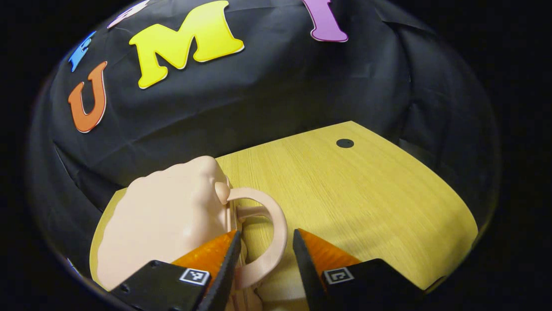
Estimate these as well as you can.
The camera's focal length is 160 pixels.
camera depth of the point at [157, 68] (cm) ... 31.5
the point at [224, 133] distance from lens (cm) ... 49.9
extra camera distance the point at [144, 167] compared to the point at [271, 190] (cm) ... 10.9
